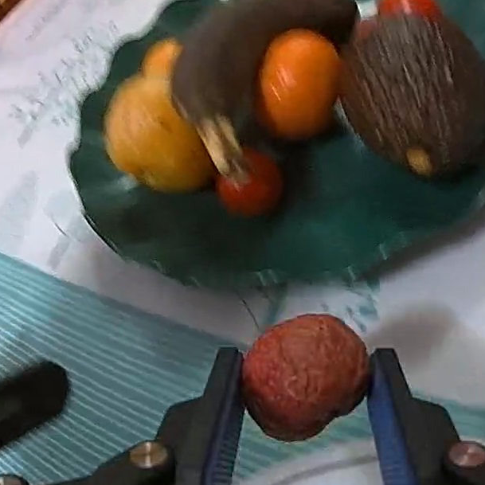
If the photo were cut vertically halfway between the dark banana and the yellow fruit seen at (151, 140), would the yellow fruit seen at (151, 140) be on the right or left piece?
left
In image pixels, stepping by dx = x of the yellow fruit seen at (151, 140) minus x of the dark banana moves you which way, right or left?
left
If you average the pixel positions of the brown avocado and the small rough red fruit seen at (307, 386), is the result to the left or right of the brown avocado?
left
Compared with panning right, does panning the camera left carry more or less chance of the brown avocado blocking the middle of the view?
less
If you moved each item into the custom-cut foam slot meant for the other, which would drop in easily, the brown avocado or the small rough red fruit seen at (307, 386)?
the small rough red fruit
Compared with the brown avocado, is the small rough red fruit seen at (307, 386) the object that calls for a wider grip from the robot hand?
no
